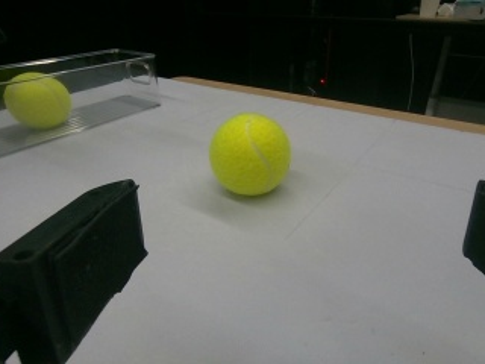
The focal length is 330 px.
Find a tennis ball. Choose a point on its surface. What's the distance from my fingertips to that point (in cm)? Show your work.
Where the fingertips would meet: pixel (300, 207), depth ≈ 11.2 cm
Tennis ball: pixel (250, 149), depth ≈ 23.8 cm
Forward = object depth − fingertip depth = 23.8 − 11.2 = 12.6 cm
Right of the fingertips ≈ -2.6 cm
Down from the fingertips ≈ -3.2 cm
Straight-line distance = √(forward² + right² + down²) = √(12.6² + (-2.6)² + (-3.2)²) = 13.3 cm
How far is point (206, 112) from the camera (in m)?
0.47
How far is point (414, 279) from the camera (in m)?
0.20
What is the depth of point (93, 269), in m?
0.07
